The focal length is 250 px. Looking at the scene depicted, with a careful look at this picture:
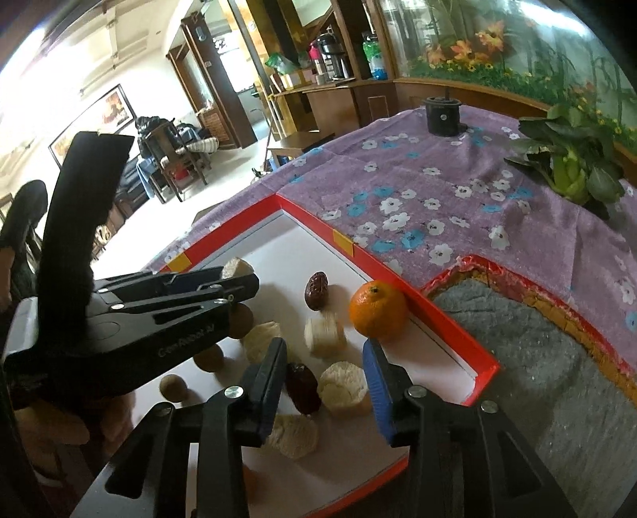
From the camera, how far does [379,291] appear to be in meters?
0.13

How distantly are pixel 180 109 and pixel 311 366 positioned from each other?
4891 millimetres

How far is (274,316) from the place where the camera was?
0.18 metres

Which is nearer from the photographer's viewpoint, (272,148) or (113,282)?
(113,282)

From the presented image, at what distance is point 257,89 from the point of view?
1.55m

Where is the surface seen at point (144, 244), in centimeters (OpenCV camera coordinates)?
(-191.4, -42.0, 214.0)

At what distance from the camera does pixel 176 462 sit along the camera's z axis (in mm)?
50

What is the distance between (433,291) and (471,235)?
7.5cm

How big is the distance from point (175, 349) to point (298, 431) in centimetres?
7.1

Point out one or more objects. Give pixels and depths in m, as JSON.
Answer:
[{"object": "pale chunk", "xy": [344, 384], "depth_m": 0.115}, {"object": "orange", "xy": [379, 317], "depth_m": 0.125}, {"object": "dark date", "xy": [302, 389], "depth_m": 0.119}]

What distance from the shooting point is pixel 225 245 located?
25.3cm

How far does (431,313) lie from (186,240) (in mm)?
301

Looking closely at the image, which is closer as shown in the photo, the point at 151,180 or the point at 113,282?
the point at 113,282

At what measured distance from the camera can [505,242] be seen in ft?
0.54

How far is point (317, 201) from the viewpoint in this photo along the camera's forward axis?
0.27 metres

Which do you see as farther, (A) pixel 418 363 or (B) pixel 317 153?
(B) pixel 317 153

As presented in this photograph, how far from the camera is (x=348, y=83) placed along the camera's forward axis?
1.04 metres

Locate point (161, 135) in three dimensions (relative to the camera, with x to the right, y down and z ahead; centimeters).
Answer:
(-175.2, -163.3, 191.3)
